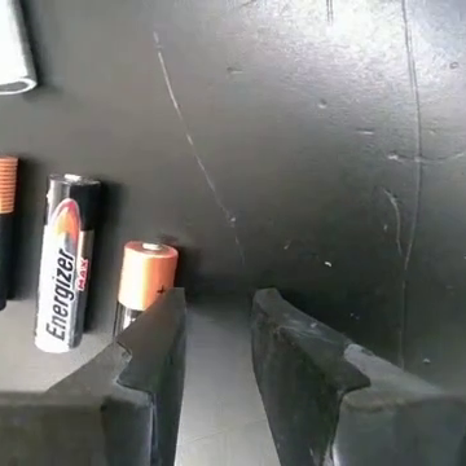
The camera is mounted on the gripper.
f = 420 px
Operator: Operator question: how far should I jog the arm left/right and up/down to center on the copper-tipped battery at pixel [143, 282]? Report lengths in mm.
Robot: Left 19 mm; up 7 mm.
